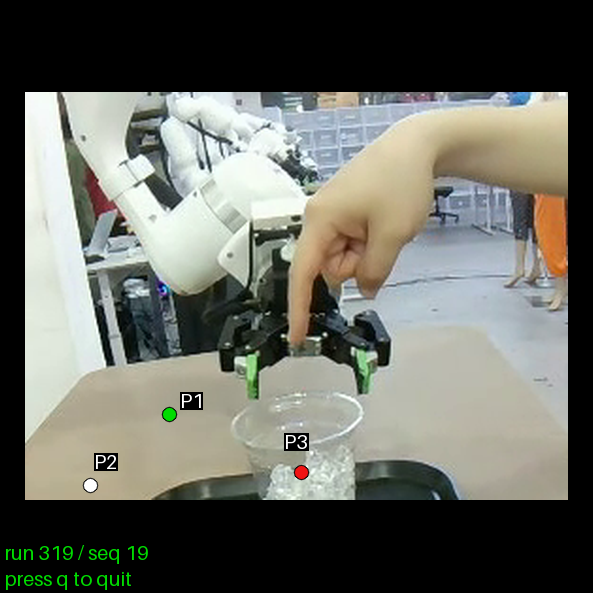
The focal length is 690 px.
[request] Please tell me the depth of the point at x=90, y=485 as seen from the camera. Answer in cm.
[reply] 61.0
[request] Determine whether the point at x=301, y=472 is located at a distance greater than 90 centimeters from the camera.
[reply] No.
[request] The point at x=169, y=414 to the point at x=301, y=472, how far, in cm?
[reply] 39.0
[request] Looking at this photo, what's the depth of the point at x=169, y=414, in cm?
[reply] 77.1
